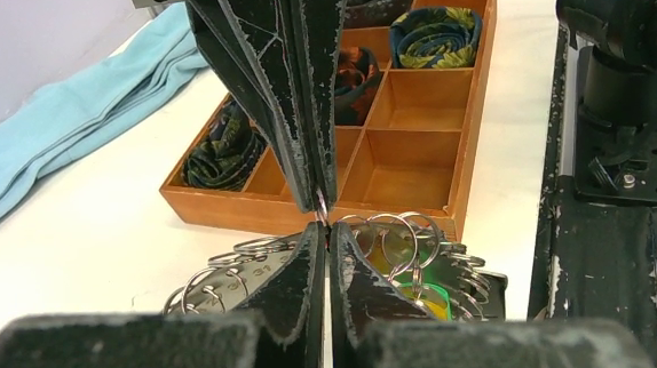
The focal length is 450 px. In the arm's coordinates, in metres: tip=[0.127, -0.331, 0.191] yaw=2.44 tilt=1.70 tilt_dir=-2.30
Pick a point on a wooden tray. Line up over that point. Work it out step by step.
Wooden tray: at (409, 160)
Spot straight below the gripper: (328, 231)
Offset right in the picture ≈ 0.029 m
Offset up in the picture ≈ 0.198 m
Picture right, in the arm's axes = (cos(yaw), sin(yaw)) = (cos(2.44), sin(2.44)) = (-0.764, 0.645)
Picture up, in the arm's axes = (-sin(yaw), cos(yaw)) = (-0.645, -0.764)
Move = offset right × picture right + offset up × picture up = 0.029 × (-0.764, 0.645) + 0.198 × (-0.645, -0.764) = (-0.150, -0.133) m
New position = tip + move = (0.127, -0.331) + (-0.150, -0.133) = (-0.023, -0.464) m
Distance to move = √((-0.150)² + (-0.133)²) = 0.200 m
Lined up before the move (within 0.02 m)? 0.200 ≥ 0.02, so no
